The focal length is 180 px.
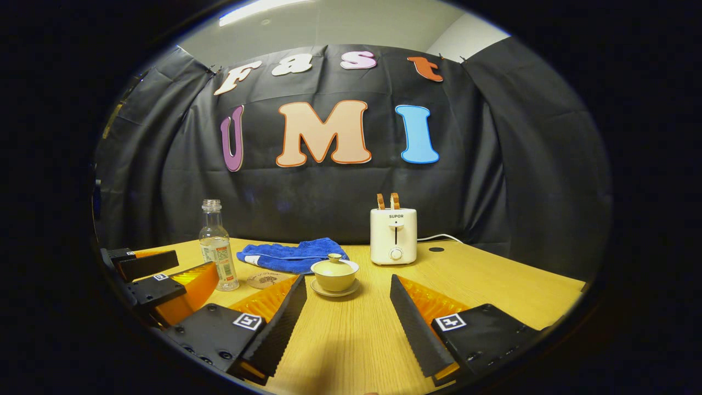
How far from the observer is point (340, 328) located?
0.189m

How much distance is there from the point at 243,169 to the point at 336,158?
16.65 inches

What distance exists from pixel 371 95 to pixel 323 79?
0.276 m

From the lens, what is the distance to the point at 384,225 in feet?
1.479

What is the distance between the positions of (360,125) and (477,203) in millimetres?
634

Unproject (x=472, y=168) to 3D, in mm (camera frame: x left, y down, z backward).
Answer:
(-540, -169, -628)

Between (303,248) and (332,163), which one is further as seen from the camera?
(332,163)

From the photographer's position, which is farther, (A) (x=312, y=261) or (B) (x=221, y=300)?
(A) (x=312, y=261)

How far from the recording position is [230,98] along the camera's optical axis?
0.643 m

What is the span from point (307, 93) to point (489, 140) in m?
0.898

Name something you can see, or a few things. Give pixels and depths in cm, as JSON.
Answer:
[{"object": "teacup", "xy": [335, 276], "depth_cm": 27.4}]

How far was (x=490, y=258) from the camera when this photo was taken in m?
0.377

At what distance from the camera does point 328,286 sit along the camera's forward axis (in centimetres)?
28.3

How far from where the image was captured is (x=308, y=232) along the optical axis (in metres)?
0.714

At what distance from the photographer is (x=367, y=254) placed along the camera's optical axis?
0.582 m

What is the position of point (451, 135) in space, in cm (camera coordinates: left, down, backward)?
(-44.9, -33.9, -63.8)

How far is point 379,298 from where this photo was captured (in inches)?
11.08

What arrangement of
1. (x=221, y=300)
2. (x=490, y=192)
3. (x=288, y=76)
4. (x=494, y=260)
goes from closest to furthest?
(x=221, y=300) < (x=494, y=260) < (x=490, y=192) < (x=288, y=76)
